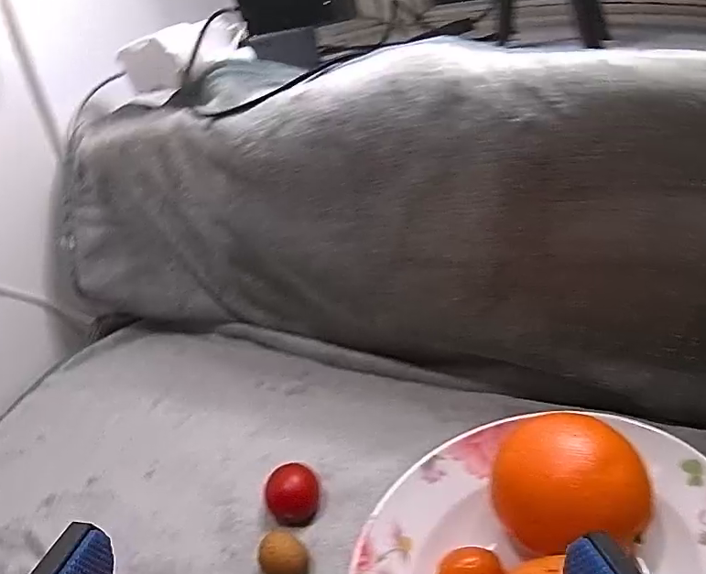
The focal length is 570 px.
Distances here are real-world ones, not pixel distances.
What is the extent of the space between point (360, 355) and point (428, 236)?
132 mm

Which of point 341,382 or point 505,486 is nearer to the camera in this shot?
point 505,486

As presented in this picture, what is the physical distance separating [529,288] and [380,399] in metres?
0.127

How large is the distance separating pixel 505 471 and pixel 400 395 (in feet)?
0.467

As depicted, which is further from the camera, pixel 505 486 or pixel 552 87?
pixel 552 87

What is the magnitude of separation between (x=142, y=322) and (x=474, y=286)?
1.174ft

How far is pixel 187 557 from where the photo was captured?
280 mm

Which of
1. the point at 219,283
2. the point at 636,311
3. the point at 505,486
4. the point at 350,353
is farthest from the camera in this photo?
the point at 219,283

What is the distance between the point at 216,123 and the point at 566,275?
0.244 meters

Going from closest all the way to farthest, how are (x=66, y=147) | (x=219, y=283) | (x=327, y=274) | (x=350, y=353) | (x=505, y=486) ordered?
(x=505, y=486)
(x=327, y=274)
(x=350, y=353)
(x=219, y=283)
(x=66, y=147)

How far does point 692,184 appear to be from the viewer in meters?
0.225

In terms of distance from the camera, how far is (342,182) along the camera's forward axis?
0.328m

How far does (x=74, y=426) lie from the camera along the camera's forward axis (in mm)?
421

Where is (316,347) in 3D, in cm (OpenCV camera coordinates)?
(-2.8, 4.6, 43.0)

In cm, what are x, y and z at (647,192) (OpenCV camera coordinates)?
(13.8, -4.9, 23.8)

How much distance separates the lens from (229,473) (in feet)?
1.096

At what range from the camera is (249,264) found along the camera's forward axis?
422 millimetres

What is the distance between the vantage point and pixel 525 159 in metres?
0.261

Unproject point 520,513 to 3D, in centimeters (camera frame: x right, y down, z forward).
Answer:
(7.0, 9.1, 21.2)

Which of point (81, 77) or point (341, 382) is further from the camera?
point (81, 77)

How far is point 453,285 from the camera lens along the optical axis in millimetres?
320

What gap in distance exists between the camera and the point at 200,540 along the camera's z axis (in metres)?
0.289

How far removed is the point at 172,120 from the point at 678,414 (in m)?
0.405
